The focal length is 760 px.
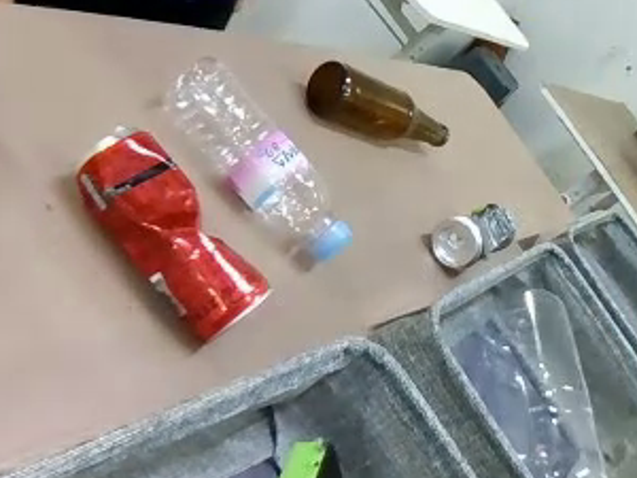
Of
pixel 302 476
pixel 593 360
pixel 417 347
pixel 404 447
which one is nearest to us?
pixel 302 476

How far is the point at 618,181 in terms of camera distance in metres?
2.096

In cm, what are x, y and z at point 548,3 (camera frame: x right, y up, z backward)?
(120.8, 128.0, -385.4)

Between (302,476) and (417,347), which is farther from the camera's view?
(417,347)

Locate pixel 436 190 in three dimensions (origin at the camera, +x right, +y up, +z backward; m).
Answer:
(0.125, 0.052, -0.809)

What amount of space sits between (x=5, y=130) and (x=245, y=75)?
28.1cm

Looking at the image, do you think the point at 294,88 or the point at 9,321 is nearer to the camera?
the point at 9,321

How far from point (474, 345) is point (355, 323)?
0.142 meters

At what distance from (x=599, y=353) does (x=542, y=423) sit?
93mm

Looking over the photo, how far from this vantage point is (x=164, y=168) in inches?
17.29

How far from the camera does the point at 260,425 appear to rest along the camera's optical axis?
1.375 feet

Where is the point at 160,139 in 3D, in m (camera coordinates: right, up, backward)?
(-0.113, 0.069, -0.531)

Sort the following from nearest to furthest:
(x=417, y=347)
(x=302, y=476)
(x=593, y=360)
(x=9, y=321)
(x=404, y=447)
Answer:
(x=302, y=476) → (x=9, y=321) → (x=404, y=447) → (x=417, y=347) → (x=593, y=360)

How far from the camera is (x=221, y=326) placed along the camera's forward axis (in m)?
0.424

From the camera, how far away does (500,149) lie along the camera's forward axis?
1.062 meters

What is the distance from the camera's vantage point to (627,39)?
361.9cm

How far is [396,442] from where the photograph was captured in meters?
0.406

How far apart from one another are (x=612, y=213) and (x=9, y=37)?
0.799 m

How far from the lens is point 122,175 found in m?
0.426

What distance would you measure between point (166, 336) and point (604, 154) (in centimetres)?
203.2

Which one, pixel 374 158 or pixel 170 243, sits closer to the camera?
pixel 170 243

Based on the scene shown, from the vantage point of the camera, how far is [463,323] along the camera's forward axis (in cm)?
64.8

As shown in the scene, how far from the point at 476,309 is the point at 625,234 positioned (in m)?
0.424
